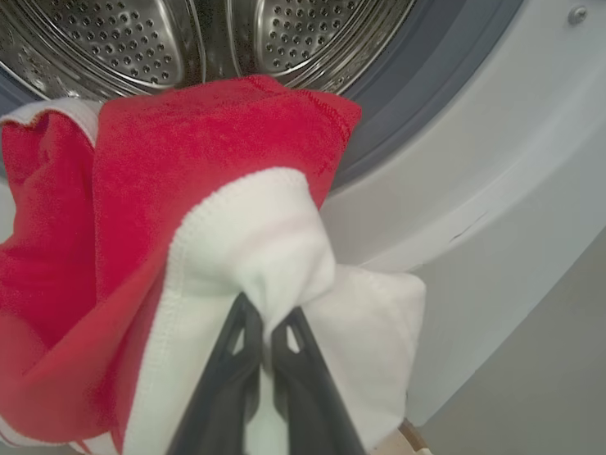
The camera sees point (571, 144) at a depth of 24 centimetres.
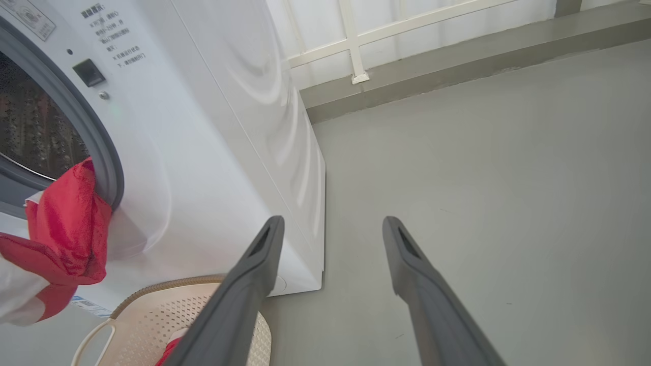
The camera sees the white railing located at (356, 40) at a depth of 93 centimetres.
